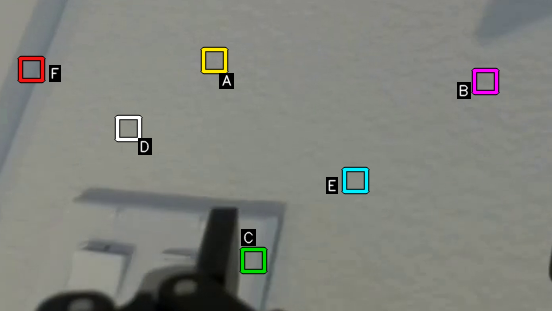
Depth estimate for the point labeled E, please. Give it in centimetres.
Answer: 24.9
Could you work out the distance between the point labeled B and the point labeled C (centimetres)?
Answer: 12.4
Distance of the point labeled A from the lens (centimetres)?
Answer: 30.9
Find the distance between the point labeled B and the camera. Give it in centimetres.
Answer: 24.7
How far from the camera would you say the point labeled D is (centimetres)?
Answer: 31.0
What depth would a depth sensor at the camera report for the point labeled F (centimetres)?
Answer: 35.3
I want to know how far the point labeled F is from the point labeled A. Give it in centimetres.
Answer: 12.2
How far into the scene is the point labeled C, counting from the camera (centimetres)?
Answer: 24.8
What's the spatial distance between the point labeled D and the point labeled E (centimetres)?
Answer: 13.0
